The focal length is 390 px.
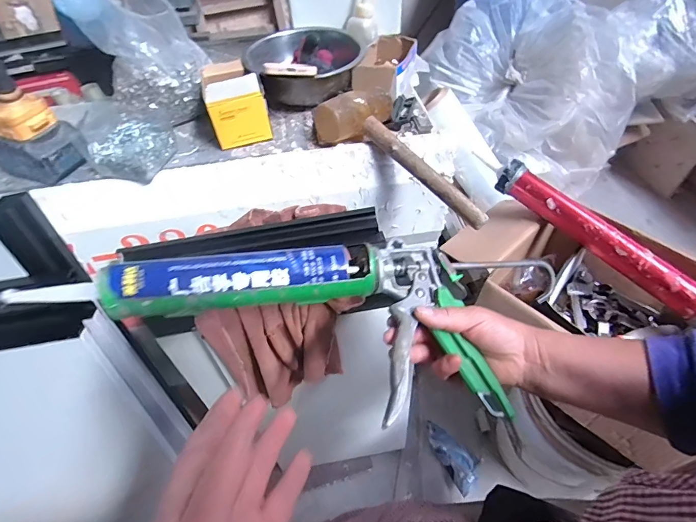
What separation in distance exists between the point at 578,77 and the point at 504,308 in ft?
3.389

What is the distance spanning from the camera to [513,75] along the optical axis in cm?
139.7

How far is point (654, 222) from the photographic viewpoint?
165.6 cm

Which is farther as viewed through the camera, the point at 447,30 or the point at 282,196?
the point at 447,30

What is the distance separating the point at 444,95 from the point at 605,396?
912 mm

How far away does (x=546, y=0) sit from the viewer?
1421mm

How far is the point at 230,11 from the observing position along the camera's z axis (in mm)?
2261

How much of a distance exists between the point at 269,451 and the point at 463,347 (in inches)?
7.84

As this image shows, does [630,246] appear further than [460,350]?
Yes

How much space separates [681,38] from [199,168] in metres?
1.583

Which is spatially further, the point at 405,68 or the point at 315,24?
the point at 315,24

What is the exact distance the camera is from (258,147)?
58.8 cm

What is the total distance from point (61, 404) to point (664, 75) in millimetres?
1964

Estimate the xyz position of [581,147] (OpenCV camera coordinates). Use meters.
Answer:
(0.786, -0.382, 1.306)

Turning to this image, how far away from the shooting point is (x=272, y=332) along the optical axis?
54.3cm

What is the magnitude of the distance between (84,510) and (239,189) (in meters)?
0.808

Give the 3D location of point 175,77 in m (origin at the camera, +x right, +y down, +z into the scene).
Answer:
(-0.259, -0.275, 0.577)

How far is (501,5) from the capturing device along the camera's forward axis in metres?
1.522

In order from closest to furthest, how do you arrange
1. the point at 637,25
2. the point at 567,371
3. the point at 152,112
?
the point at 567,371
the point at 152,112
the point at 637,25

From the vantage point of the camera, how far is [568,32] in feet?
4.267

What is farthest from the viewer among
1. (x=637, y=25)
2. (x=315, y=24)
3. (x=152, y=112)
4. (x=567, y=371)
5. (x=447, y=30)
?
(x=447, y=30)

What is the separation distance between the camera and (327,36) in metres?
0.650

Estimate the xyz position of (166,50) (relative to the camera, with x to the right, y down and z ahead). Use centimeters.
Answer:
(-26.7, -31.1, 56.8)
